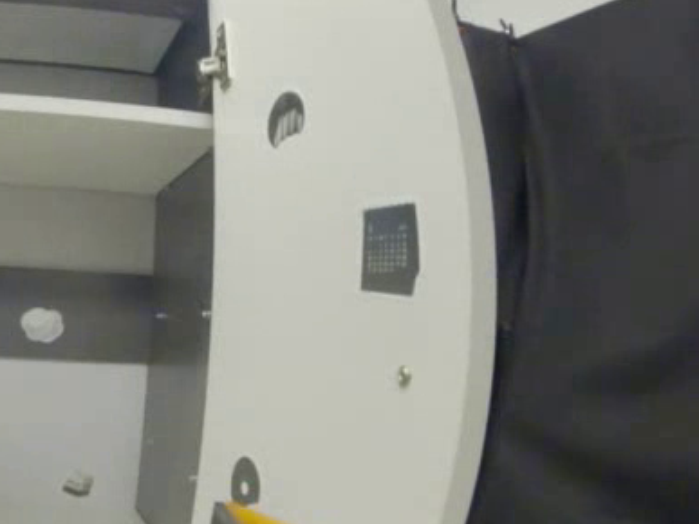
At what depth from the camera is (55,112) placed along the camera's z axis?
0.392 metres

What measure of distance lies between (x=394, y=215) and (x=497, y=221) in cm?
87.7

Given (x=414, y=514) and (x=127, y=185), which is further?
(x=127, y=185)

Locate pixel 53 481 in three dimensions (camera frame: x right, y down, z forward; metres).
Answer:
(-0.318, 0.296, 0.559)

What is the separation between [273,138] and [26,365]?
0.431 metres

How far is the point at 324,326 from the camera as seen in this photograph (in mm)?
293

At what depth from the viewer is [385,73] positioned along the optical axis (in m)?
0.262

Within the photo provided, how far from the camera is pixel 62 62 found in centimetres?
61.7

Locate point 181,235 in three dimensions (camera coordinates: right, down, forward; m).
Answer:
(-0.165, -0.030, 0.553)

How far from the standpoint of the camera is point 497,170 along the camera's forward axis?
1.106m

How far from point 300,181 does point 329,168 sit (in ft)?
0.101

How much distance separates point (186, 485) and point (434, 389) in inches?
13.04

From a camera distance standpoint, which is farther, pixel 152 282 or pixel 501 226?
pixel 501 226

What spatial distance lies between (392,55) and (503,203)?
0.887 meters

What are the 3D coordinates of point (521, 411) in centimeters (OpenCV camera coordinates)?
(34.5, 28.9, 102.3)

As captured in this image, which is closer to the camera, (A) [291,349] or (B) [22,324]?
(A) [291,349]

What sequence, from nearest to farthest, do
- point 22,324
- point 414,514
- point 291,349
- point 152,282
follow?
point 414,514 → point 291,349 → point 22,324 → point 152,282

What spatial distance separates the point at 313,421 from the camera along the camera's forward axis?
0.941 ft

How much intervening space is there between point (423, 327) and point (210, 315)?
266 mm

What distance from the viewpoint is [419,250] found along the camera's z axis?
23.9cm

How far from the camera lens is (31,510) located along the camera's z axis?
1.730 feet

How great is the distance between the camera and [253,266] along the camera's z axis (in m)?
0.373

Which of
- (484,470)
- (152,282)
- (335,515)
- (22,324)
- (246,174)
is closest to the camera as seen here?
(335,515)
